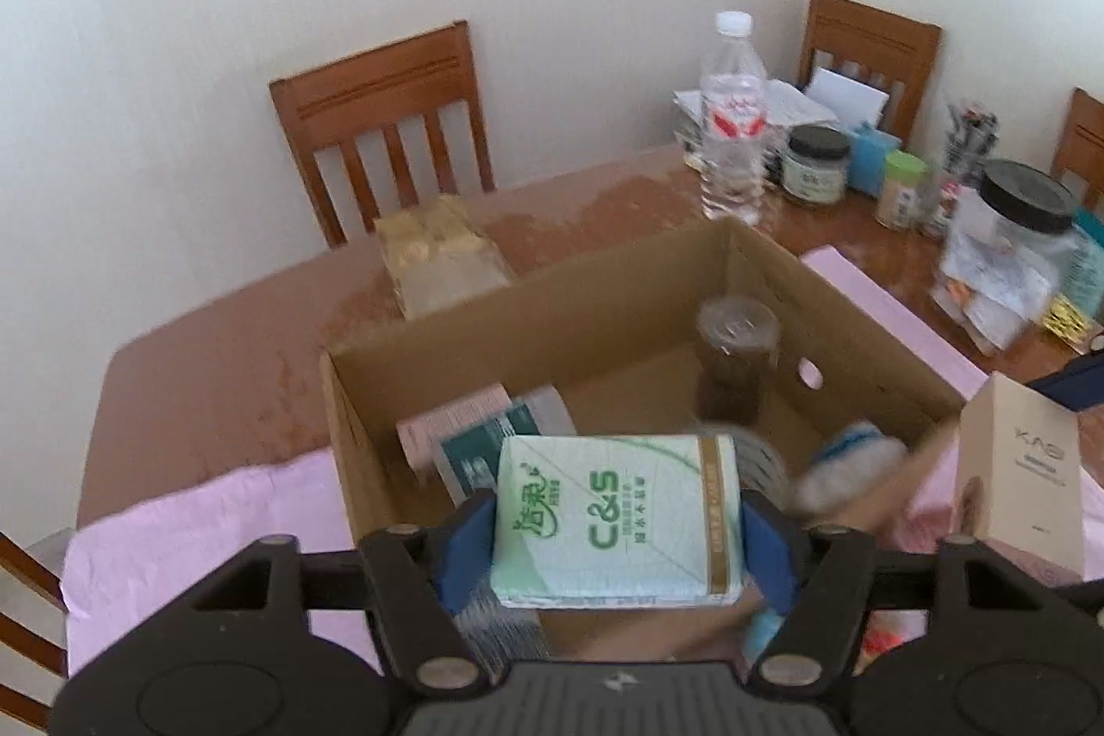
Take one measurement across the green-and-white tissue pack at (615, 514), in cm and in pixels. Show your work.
Actual size ≈ 4.3 cm
Edges: (615, 436), (617, 609)
Apparent size = √((617 - 615)² + (609 - 436)²) = 173 px
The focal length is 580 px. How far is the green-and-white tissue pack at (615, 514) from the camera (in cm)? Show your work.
Distance = focal length · actual size / apparent size = 580 · 4.3 / 173 = 14.4 cm
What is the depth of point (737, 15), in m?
0.441
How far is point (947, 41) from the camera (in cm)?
94.4
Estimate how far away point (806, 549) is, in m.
0.103
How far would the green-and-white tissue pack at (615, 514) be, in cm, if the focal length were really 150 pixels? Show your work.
Distance = focal length · actual size / apparent size = 150 · 4.3 / 173 = 3.7 cm
